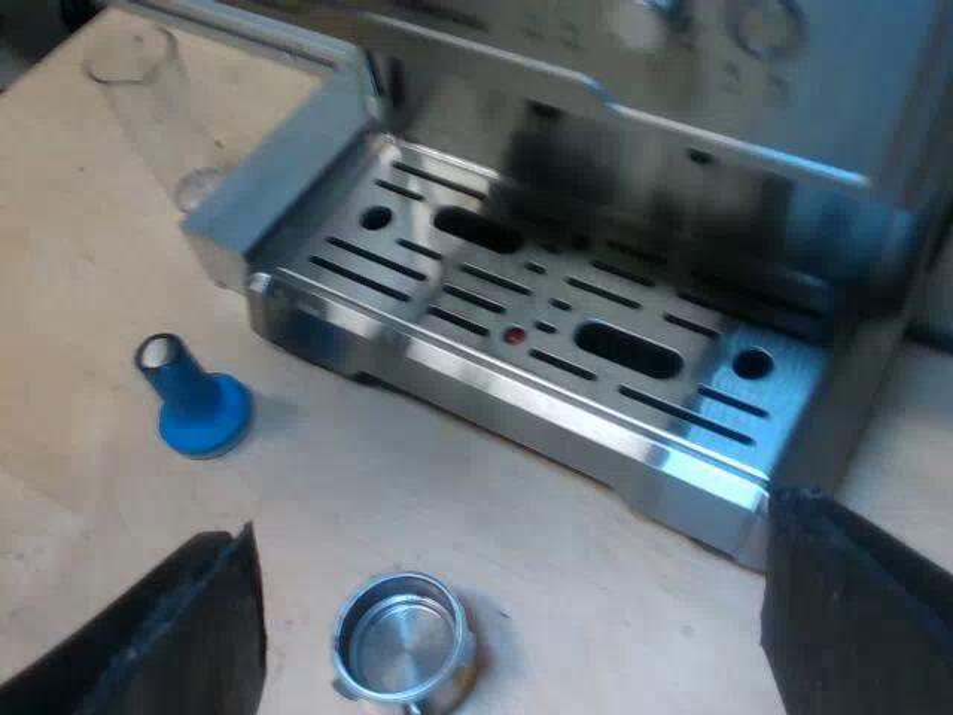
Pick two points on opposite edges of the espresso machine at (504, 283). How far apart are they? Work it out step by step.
Actual size ~ 38.3 cm
Edge pixels: (221, 283), (919, 283)
Size in the image = 919 - 221 = 698 px
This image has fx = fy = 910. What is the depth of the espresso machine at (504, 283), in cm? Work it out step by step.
Depth = focal length * actual size / size in the image = 910 * 38.3 / 698 = 49.9 cm
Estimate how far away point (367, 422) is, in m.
0.503
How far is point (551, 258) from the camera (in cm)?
48.3
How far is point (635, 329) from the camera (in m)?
0.452
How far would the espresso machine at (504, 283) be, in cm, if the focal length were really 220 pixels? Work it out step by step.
Depth = focal length * actual size / size in the image = 220 * 38.3 / 698 = 12.1 cm
